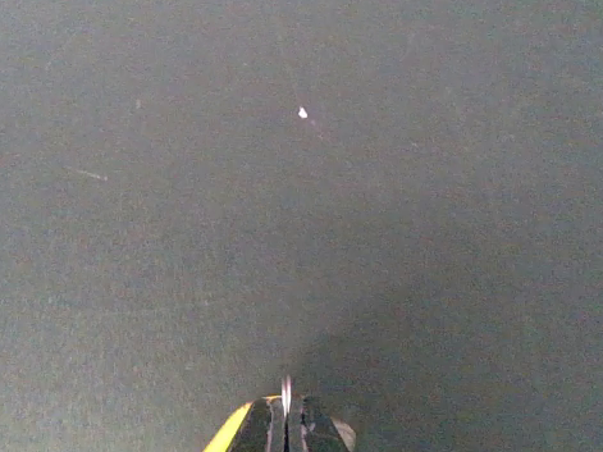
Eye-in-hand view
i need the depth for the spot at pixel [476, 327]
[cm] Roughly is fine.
Approximately 12 centimeters.
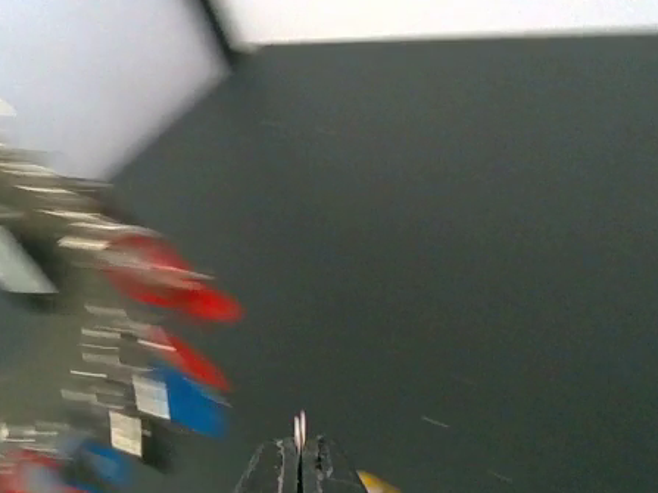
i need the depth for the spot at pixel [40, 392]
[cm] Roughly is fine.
Approximately 22 centimeters.
